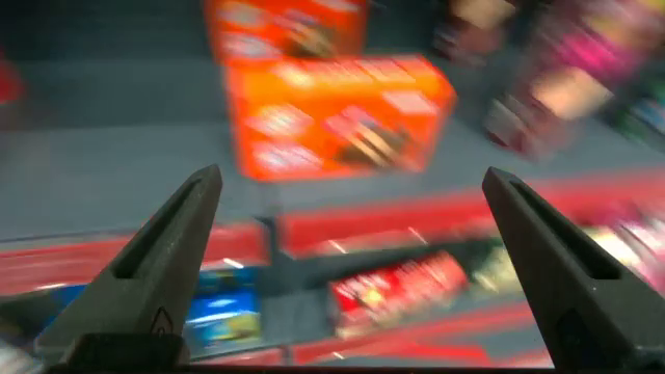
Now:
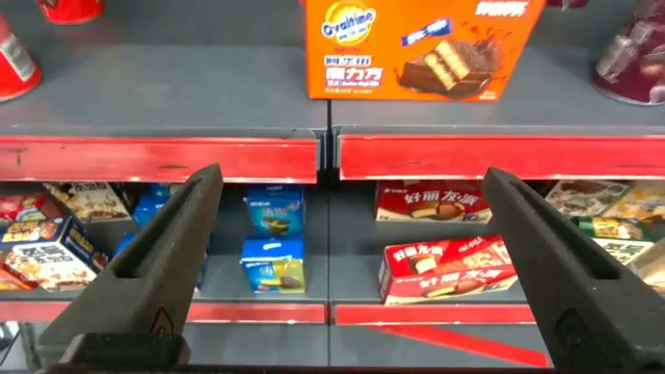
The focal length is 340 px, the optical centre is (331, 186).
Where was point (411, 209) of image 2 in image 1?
hidden
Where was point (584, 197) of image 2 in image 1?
hidden
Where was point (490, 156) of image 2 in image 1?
[417, 220]
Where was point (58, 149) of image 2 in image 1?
out of view
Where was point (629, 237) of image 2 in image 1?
hidden
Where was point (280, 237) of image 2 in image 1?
[229, 292]
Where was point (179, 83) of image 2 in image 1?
[109, 173]
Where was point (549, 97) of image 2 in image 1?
[459, 159]
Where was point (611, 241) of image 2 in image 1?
hidden
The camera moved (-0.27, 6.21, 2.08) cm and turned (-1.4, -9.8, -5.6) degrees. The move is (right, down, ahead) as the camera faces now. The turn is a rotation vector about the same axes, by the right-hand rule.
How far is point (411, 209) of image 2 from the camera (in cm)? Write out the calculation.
Same point in image 1: hidden, so can't triangulate
Depth ≈ 68.7 cm
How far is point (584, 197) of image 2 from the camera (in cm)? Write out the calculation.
Same point in image 1: hidden, so can't triangulate
Depth ≈ 61.4 cm
